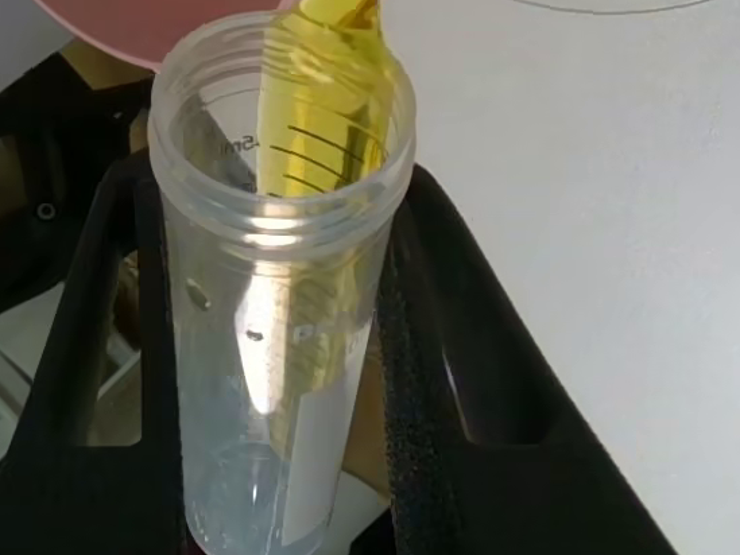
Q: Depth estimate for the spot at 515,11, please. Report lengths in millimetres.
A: 263 mm.
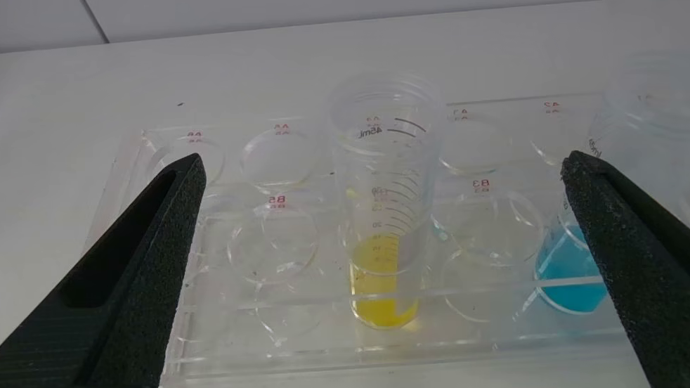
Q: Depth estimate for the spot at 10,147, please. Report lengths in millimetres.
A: 299 mm.
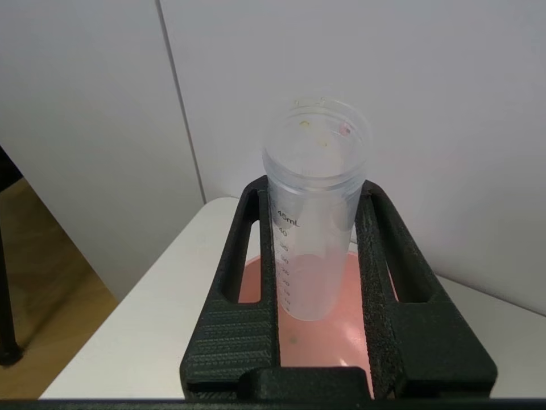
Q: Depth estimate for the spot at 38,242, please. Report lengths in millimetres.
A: 1417 mm.
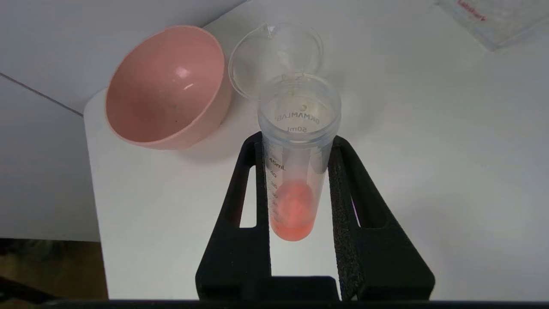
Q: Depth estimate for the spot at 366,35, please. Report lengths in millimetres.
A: 335 mm.
